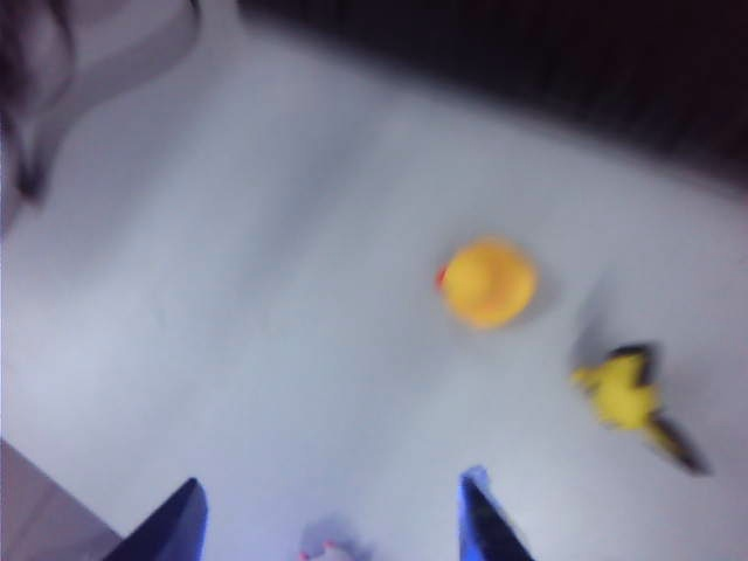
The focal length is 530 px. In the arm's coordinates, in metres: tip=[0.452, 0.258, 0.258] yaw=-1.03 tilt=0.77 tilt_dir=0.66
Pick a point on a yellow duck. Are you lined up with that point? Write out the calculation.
Yellow duck: pixel (489, 282)
Spot straight below the gripper: (413, 421)
Offset right in the image ≈ 0.043 m
Offset up in the image ≈ 0.073 m
Image right, in the arm's axes = (cos(yaw), sin(yaw)) = (cos(-1.03), sin(-1.03)) = (0.515, -0.857)
Image up, in the arm's axes = (-sin(yaw), cos(yaw)) = (0.857, 0.515)
Move = offset right · image right + offset up · image up = 0.043 · (0.515, -0.857) + 0.073 · (0.857, 0.515) = (0.085, 0.001) m
Target = tip + move = (0.452, 0.258) + (0.085, 0.001) = (0.537, 0.259) m
Distance to move = √(0.085² + 0.001²) = 0.085 m
Lined up (within 0.02 m)? 0.085 ≥ 0.02, so no
